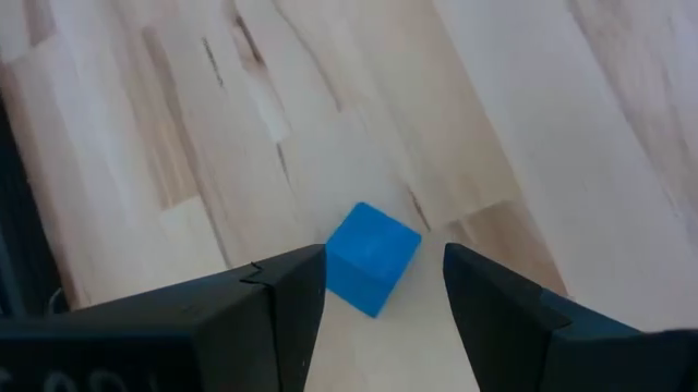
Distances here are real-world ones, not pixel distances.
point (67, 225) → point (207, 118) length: 0.100 m.
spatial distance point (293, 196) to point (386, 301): 0.061 m.
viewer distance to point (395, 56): 0.149 m.
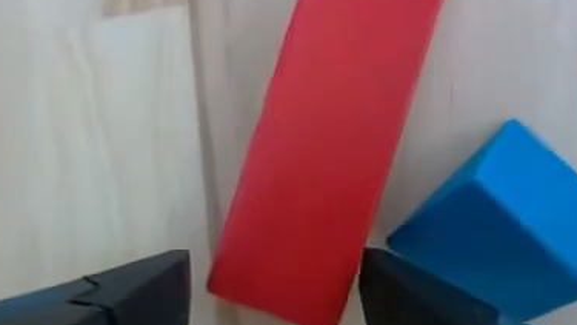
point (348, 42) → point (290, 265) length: 0.046 m.
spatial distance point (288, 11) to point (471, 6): 0.042 m.
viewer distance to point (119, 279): 0.084 m.
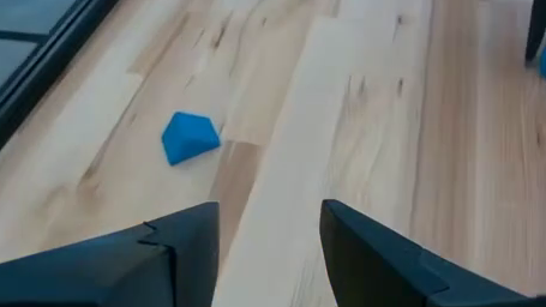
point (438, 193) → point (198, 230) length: 0.198 m.
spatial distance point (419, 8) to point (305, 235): 0.229 m.
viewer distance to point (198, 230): 0.083 m.
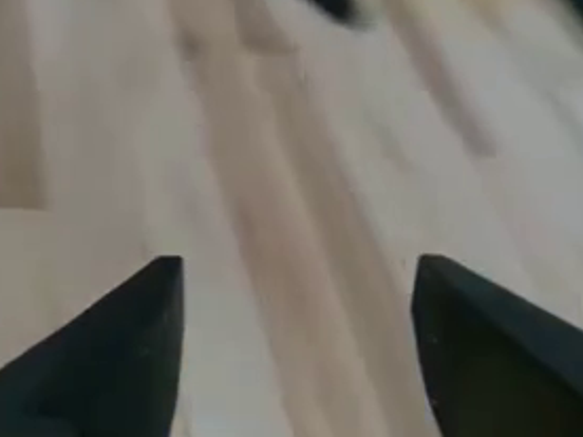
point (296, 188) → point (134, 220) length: 0.096 m.
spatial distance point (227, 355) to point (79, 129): 0.139 m.
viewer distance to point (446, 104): 0.478 m.
